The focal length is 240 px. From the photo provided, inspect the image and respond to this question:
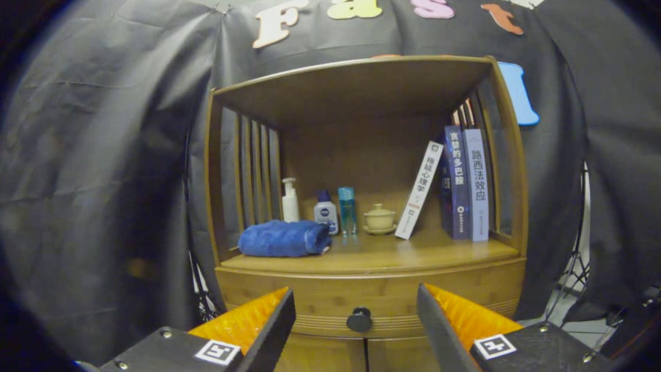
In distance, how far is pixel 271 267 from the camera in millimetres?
388

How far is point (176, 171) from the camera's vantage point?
0.753 metres

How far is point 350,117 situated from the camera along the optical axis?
652mm

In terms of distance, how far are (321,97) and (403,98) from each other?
18.7cm

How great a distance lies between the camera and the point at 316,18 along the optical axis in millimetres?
782

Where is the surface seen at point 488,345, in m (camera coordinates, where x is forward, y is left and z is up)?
(0.054, -0.055, -0.066)

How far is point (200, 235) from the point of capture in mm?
772

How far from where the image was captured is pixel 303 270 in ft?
1.208

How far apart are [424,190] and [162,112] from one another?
2.886 feet

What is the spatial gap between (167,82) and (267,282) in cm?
86.1

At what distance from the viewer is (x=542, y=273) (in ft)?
1.972

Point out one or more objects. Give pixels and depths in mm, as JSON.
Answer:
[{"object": "bench", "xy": [387, 253], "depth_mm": 413}, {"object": "round dark knob", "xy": [359, 319], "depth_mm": 315}, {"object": "drawer", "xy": [321, 296], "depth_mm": 346}, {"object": "white book", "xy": [419, 190], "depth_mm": 502}, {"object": "small bottle", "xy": [325, 212], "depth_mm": 636}, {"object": "rolled blue towel", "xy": [284, 238], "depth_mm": 437}]

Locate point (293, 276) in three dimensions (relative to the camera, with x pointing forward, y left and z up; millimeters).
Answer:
(361, 63, -163)

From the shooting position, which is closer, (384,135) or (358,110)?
(358,110)

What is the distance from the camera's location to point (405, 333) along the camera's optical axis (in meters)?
0.313

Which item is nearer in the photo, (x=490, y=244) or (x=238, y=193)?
(x=490, y=244)

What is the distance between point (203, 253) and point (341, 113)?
719mm

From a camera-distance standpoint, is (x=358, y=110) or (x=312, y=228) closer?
(x=312, y=228)
